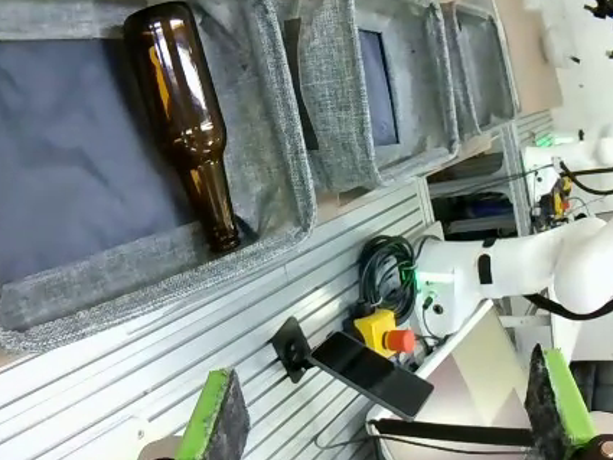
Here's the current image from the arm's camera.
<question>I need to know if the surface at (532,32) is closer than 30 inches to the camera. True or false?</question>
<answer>false</answer>
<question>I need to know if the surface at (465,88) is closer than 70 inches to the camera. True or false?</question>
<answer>true</answer>
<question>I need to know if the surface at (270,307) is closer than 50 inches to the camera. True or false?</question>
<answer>true</answer>
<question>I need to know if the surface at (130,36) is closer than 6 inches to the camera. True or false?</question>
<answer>false</answer>
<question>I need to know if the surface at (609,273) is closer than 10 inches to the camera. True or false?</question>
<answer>false</answer>
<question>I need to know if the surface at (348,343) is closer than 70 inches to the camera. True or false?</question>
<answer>true</answer>
